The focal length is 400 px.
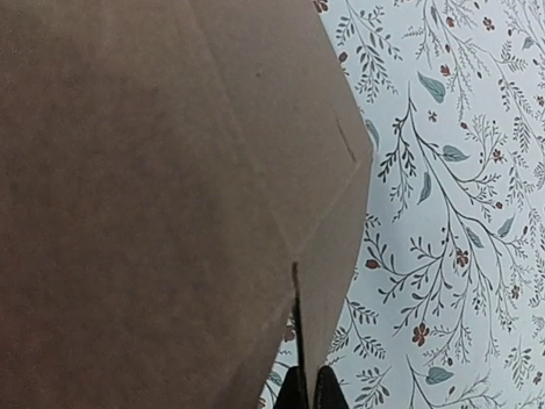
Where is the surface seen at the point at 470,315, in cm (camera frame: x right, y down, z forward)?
(17.5, 10.3, 31.7)

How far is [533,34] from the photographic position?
0.366 metres

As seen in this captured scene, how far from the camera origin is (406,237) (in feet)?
0.971

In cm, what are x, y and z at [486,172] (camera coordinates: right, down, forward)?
(19.6, -2.7, 32.6)

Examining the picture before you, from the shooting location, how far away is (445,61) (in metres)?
0.316

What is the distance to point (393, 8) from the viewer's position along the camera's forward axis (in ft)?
0.985

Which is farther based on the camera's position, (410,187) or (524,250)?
(524,250)

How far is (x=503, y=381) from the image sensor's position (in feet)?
1.091

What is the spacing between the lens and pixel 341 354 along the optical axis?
0.276 m

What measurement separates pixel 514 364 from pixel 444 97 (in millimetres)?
284

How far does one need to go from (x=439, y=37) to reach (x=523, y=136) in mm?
139

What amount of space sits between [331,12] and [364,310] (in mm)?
231

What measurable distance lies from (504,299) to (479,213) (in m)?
0.095

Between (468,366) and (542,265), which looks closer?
(468,366)

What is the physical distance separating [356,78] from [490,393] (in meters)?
0.330

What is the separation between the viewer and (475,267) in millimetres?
319

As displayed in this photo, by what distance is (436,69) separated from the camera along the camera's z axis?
1.022 ft

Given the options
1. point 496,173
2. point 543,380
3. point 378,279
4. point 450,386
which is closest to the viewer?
point 378,279

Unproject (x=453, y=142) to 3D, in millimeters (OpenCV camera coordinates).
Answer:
(156, -53, 314)

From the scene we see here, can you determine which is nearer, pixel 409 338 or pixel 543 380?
pixel 409 338

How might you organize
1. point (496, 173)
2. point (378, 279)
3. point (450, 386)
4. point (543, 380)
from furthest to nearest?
point (543, 380) → point (496, 173) → point (450, 386) → point (378, 279)

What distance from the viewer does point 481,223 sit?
0.322 m

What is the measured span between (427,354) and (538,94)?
30.6cm
